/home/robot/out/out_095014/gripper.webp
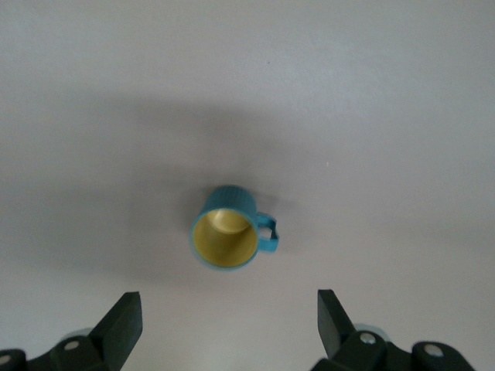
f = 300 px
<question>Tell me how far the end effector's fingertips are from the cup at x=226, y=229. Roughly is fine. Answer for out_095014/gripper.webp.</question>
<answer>28 centimeters</answer>
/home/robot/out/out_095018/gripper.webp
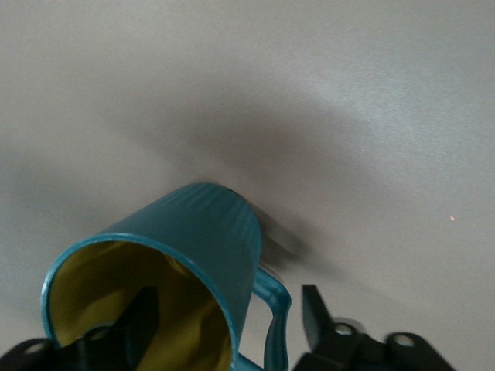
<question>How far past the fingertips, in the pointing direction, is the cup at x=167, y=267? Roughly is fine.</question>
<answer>3 centimeters</answer>
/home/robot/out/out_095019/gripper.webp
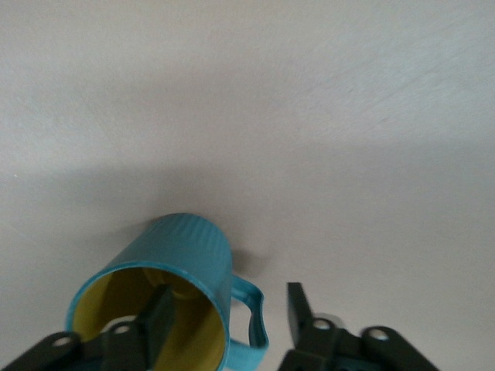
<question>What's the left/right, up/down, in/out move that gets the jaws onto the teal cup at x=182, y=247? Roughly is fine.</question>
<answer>3 centimeters to the left, 2 centimeters up, 2 centimeters forward</answer>
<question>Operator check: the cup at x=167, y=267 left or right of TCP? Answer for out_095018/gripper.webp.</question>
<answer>left</answer>
